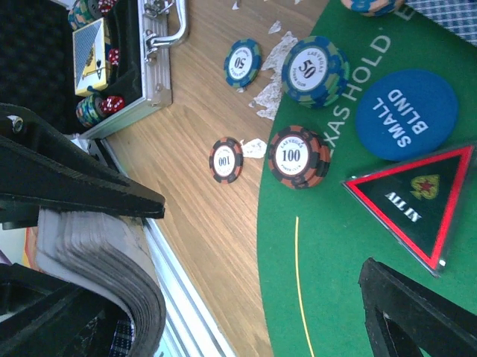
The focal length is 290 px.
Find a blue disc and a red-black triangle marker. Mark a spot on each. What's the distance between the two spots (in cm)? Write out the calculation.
Blue disc: at (406, 113), depth ≈ 15.2 cm
Red-black triangle marker: at (411, 196), depth ≈ 14.5 cm
Offset across the image ≈ 4.3 cm
Depth offset = 15.2 − 14.5 = 0.7 cm
Distance = √(offset across the image² + depth offset²) = √(4.3² + 0.7²) = 4.4 cm
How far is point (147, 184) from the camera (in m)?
0.35
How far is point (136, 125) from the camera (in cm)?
37.2
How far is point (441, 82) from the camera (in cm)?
14.2
